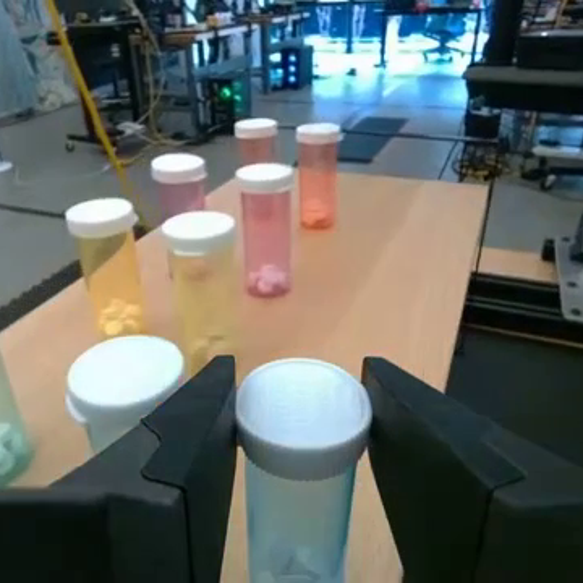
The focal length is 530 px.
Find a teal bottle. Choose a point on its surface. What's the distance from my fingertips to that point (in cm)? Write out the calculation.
Where the fingertips would meet: pixel (295, 388), depth ~ 11.0 cm
Teal bottle: pixel (292, 472), depth ~ 8.8 cm
Ahead = object depth - fingertip depth = 8.8 - 11.0 = -2.2 cm
Right of the fingertips ~ -0.3 cm
Down from the fingertips ~ 1.0 cm
Distance = sqrt(ahead**2 + right**2 + down**2) = sqrt((-2.2)**2 + (-0.3)**2 + 1.0**2) = 2.4 cm
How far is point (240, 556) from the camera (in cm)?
14.6
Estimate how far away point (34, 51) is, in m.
5.213
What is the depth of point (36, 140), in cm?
466.9
